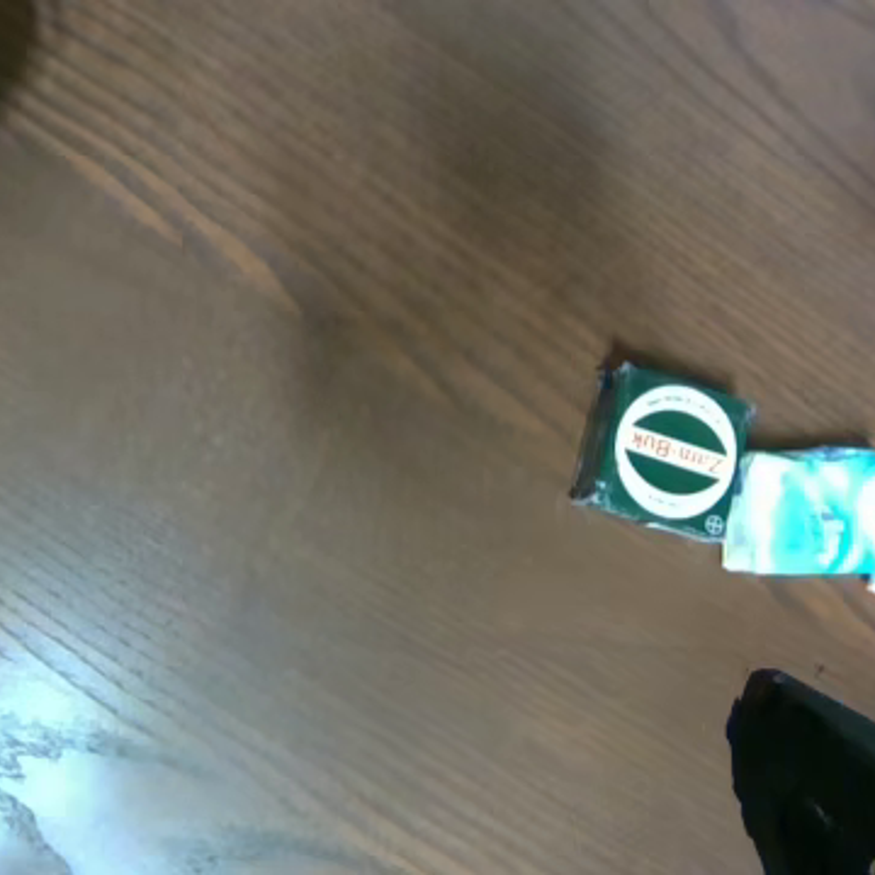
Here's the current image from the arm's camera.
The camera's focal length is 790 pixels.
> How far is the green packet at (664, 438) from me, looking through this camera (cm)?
33.0
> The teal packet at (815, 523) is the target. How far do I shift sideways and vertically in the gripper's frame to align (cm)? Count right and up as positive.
(20.0, -10.6)
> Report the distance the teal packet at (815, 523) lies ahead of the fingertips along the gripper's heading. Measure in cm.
21.3
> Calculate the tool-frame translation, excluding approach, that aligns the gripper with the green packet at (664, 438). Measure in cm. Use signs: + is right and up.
(13.4, -7.3)
